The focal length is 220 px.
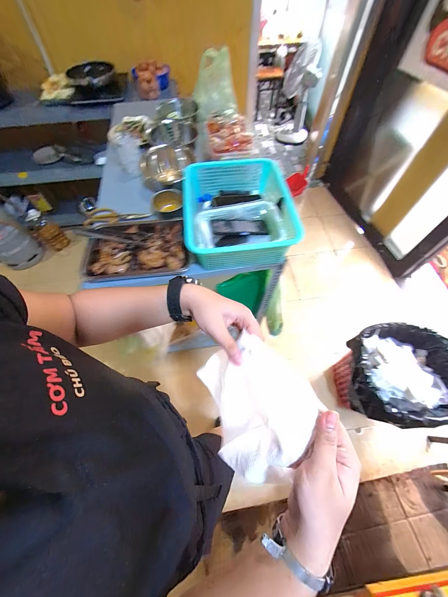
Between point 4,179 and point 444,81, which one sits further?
point 4,179

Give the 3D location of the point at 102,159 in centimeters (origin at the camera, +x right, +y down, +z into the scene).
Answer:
(-81.7, -94.1, 150.0)

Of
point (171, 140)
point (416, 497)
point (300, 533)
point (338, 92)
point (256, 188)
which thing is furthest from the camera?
point (338, 92)

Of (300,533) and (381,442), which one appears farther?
(381,442)

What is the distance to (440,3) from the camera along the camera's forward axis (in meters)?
1.146

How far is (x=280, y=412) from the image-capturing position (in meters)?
0.287

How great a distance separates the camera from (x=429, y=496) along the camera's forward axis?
1.065m

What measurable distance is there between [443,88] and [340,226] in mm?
984

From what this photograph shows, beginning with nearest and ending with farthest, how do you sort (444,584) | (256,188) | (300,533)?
(300,533)
(444,584)
(256,188)

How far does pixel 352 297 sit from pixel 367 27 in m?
1.828

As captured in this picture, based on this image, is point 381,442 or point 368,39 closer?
point 381,442

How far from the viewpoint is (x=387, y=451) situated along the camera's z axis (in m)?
1.148

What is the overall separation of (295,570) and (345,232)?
7.491 ft

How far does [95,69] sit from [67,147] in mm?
532

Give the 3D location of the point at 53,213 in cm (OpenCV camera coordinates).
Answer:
(-143.7, -71.3, 187.0)

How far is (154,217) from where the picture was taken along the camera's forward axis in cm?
71.4

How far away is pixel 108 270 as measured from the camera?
62.7 centimetres

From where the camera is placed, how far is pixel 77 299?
0.354m

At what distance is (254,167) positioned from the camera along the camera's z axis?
2.426ft

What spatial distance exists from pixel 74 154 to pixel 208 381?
1.864 metres

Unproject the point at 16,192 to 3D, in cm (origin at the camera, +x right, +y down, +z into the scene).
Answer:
(-159.6, -81.6, 170.6)

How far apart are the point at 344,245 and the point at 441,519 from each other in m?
1.710

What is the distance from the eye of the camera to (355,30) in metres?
1.512
